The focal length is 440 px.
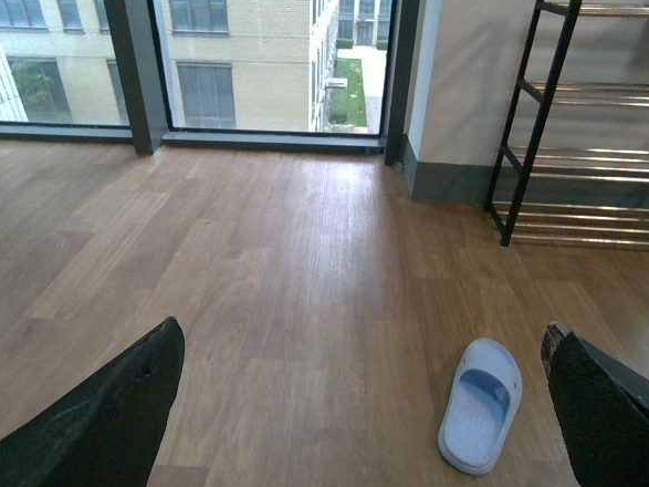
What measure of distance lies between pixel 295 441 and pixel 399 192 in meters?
0.847

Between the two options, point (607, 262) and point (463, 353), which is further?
point (607, 262)

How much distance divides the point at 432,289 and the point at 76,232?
0.845m

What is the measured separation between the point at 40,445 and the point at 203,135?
165.5 centimetres

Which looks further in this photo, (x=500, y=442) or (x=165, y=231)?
(x=165, y=231)

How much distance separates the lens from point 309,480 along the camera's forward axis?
1.865 feet

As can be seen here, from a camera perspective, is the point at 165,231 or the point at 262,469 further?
the point at 165,231

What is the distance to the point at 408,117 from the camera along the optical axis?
136.3 cm

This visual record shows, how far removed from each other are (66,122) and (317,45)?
1.036 meters

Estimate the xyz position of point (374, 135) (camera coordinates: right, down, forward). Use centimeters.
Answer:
(18.6, -40.4, 165.4)

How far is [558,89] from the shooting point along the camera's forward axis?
3.324 feet

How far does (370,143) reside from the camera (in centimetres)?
158.2

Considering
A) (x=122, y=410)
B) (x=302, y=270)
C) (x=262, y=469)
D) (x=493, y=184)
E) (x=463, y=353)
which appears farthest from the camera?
(x=493, y=184)

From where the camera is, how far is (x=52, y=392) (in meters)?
0.667

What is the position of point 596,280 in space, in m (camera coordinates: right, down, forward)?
(0.580, 0.079, 0.942)

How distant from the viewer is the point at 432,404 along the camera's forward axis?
67.3 cm

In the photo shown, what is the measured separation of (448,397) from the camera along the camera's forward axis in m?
0.685

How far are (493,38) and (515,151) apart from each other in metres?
0.289

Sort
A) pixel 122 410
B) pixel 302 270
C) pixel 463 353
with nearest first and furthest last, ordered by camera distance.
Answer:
pixel 122 410, pixel 463 353, pixel 302 270

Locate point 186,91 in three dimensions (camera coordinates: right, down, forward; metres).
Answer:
(-0.513, -0.564, 1.621)

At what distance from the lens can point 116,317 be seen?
81.0cm

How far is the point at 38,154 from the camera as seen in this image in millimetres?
1496

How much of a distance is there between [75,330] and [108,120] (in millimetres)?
1180
